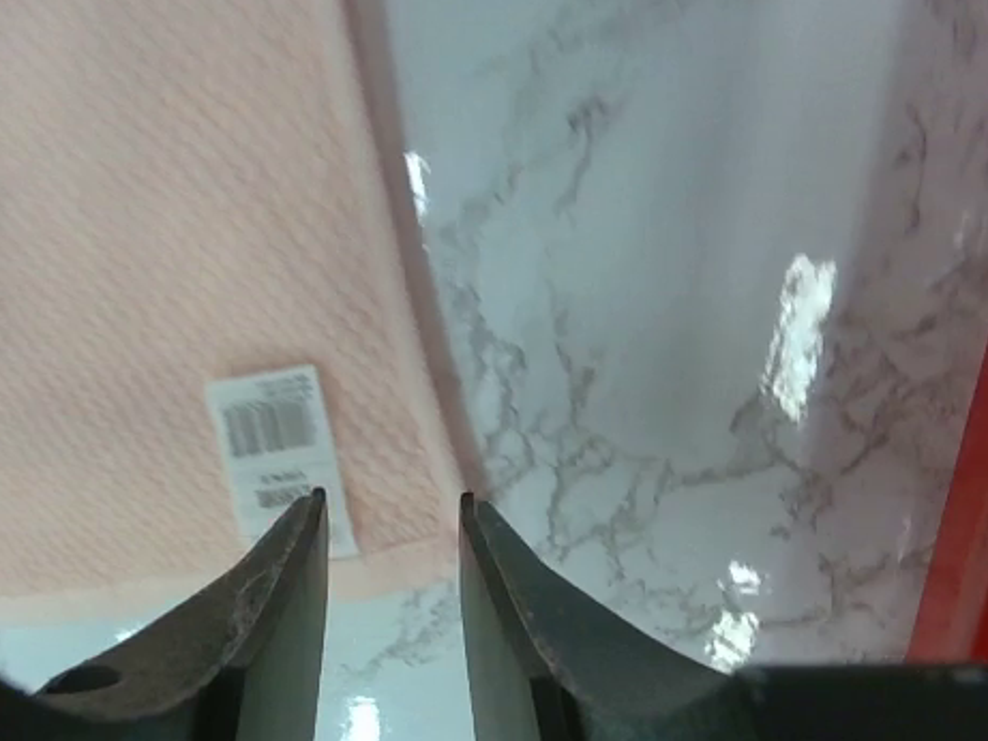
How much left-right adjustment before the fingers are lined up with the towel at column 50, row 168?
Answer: 0.091m left
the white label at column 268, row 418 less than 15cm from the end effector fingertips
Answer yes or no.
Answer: yes
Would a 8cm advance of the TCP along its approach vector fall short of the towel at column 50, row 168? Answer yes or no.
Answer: yes
